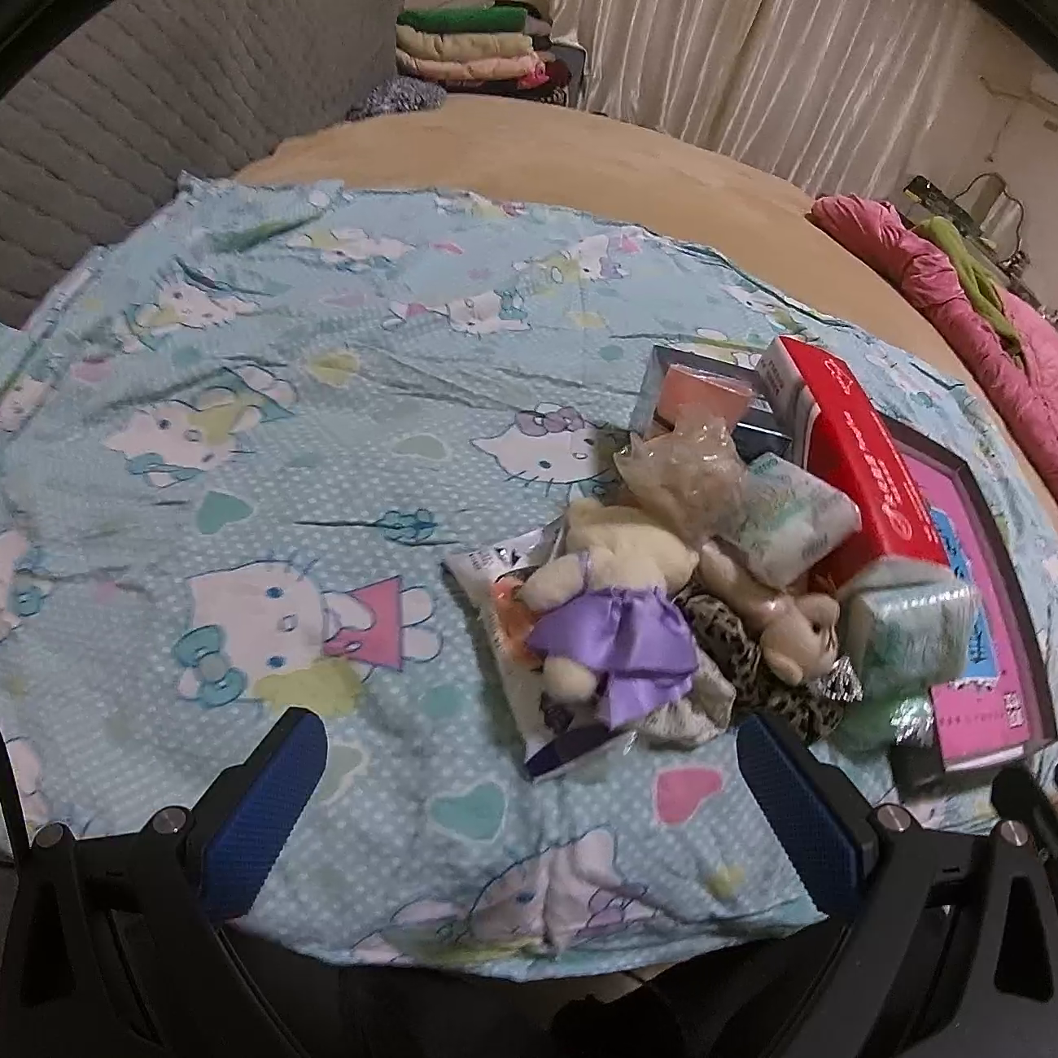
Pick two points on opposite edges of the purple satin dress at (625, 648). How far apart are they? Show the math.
Physical size ≈ 5.6 cm
Opposite edges: (573, 597), (677, 699)
Size in the image = √((677 - 573)² + (699 - 597)²) = 146 px
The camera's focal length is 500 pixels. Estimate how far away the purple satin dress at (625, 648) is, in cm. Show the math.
Depth = focal length · physical size / size in the image = 500 · 5.6 / 146 = 19.2 cm
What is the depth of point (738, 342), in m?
0.42
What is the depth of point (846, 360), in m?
0.48
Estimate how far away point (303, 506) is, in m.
0.23
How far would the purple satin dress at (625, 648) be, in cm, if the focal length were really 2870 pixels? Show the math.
Depth = focal length · physical size / size in the image = 2870 · 5.6 / 146 = 110.1 cm
